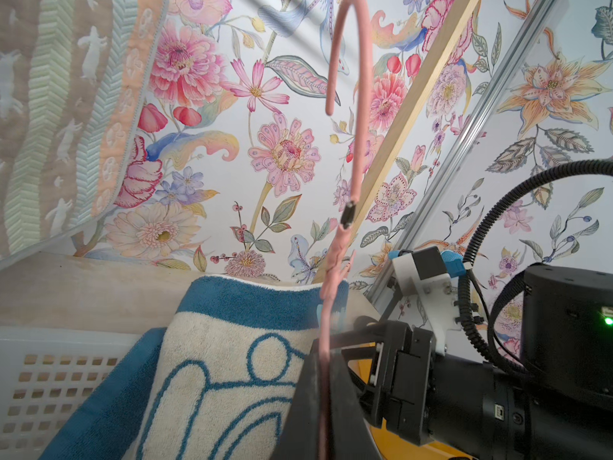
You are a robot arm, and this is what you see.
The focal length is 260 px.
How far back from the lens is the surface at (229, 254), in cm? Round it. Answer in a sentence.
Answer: Seen from the camera, the surface at (229, 254) lies at a depth of 57 centimeters.
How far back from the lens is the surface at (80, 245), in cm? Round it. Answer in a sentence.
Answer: Seen from the camera, the surface at (80, 245) lies at a depth of 45 centimeters.
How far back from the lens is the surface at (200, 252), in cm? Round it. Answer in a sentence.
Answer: Seen from the camera, the surface at (200, 252) lies at a depth of 54 centimeters.
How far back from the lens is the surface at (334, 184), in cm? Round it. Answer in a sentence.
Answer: Seen from the camera, the surface at (334, 184) lies at a depth of 61 centimeters.
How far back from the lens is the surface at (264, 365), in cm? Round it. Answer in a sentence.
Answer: Seen from the camera, the surface at (264, 365) lies at a depth of 25 centimeters.
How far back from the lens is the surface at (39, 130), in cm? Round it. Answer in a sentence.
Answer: Seen from the camera, the surface at (39, 130) lies at a depth of 22 centimeters.
